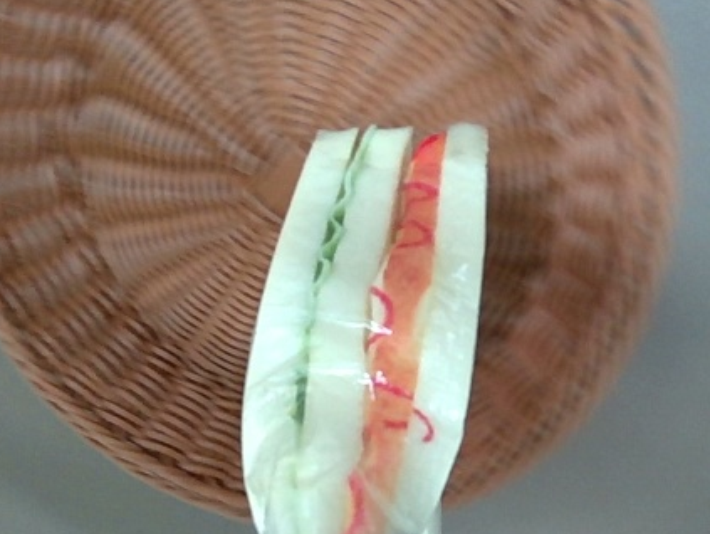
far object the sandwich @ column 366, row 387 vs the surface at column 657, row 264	the surface at column 657, row 264
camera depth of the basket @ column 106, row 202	12.5 inches
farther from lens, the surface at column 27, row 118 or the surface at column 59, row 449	the surface at column 59, row 449
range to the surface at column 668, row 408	11.5 inches
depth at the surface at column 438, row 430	5.4 inches
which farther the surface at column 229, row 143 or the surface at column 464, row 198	the surface at column 229, row 143
